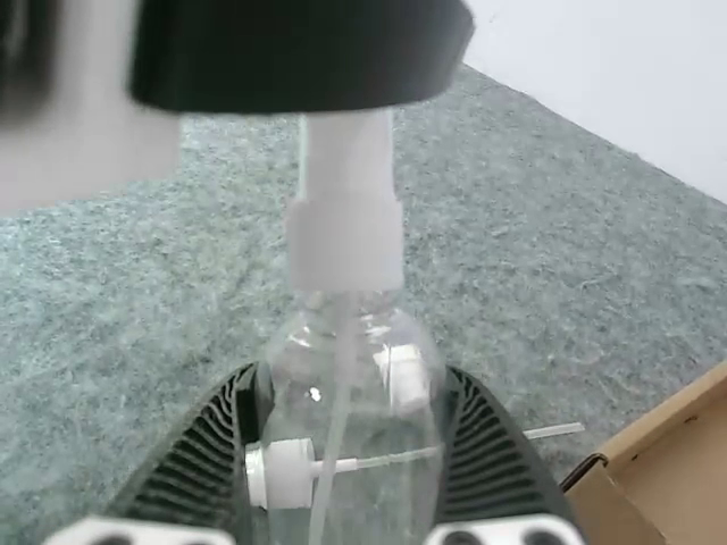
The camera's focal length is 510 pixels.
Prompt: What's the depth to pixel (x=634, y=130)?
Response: 49.2 centimeters

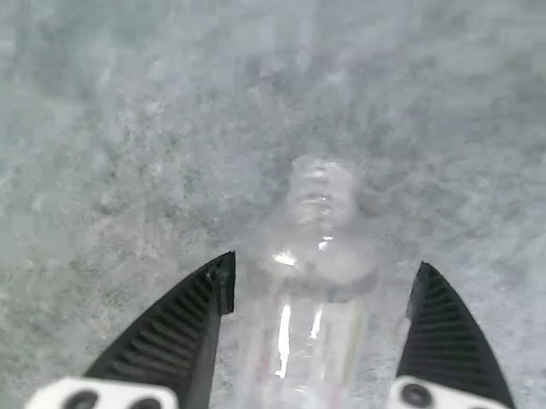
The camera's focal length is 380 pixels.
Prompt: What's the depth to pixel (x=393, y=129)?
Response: 12.4 centimeters

